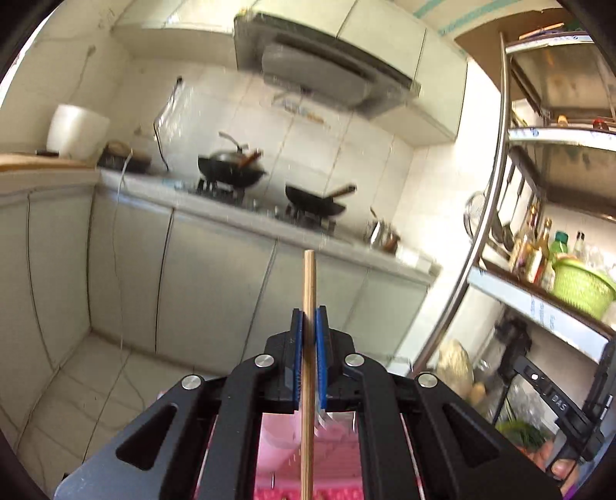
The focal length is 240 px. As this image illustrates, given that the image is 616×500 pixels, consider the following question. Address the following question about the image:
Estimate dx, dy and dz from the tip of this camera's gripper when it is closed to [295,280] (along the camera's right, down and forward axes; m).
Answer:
(-0.048, 0.069, 0.771)

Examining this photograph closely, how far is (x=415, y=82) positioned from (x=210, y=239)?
1.130 m

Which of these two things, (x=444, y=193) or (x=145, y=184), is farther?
(x=444, y=193)

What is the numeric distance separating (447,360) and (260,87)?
1.545 m

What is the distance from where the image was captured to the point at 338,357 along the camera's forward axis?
8.6cm

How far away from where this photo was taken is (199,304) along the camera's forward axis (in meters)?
0.839

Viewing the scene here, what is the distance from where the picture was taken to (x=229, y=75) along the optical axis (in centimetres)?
107.0

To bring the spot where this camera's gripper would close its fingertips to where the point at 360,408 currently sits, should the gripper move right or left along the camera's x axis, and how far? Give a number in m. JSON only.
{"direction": "right", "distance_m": 0.017}

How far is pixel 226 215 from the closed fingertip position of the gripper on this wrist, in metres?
0.716

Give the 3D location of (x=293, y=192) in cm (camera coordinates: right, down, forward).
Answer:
(-6.9, -28.1, 106.2)

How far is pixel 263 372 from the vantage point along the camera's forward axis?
0.243ft

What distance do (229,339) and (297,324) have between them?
36.34 inches

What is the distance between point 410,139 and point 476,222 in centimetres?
111.5

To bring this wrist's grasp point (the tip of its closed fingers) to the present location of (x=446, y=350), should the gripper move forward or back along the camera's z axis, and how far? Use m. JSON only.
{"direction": "forward", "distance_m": 0.338}

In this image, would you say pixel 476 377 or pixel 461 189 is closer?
pixel 476 377

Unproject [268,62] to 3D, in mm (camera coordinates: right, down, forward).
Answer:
(-213, -1028, 957)

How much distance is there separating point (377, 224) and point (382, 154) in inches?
21.68

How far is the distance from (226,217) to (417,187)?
1.188 metres

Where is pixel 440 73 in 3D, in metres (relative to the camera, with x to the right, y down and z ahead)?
(0.778, -1.064, 0.925)

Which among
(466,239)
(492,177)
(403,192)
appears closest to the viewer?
(492,177)

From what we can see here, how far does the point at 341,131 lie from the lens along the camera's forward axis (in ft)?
4.344

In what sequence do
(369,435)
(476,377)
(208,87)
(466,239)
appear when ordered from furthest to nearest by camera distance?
(208,87) > (466,239) > (476,377) > (369,435)

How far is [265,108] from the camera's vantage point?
1.188 meters

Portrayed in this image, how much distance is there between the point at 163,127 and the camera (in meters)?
1.063

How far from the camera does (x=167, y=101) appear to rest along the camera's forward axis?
1018 mm

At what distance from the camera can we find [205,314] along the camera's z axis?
855 mm
